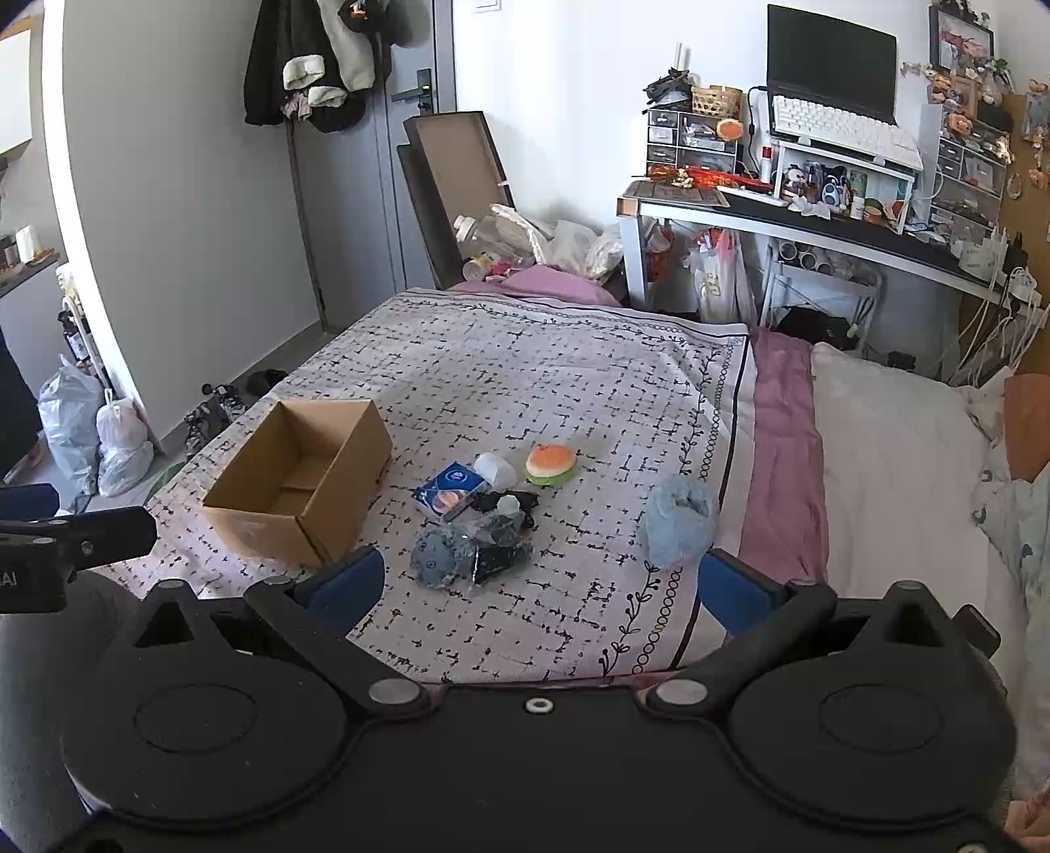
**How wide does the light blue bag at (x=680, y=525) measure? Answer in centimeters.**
7.4 cm.

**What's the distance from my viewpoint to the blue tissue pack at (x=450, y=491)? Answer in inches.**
21.2 in.

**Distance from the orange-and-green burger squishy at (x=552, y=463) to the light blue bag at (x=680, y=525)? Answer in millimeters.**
166 mm.

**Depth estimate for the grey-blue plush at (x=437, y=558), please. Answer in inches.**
18.2 in.

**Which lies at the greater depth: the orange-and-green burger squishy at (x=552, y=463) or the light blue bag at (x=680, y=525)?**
The orange-and-green burger squishy.

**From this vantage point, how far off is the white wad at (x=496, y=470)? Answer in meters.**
0.544 m.

